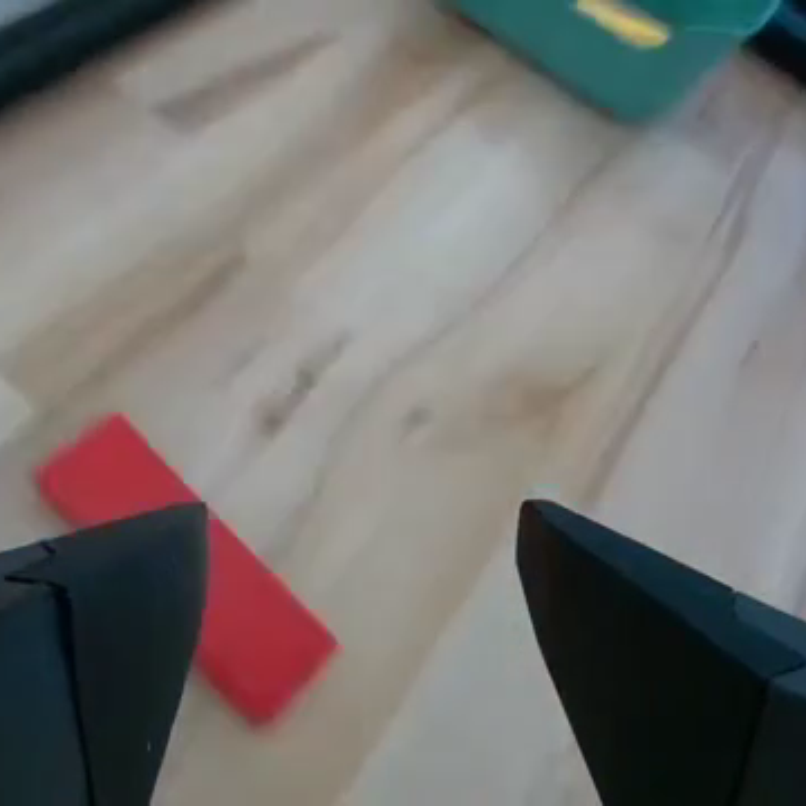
How much approach distance remains between the fingertips and the red block at (104, 480)? Round it.
8cm
How far left or right of the fingertips is the red block at (104, 480)? Round it.
6cm left
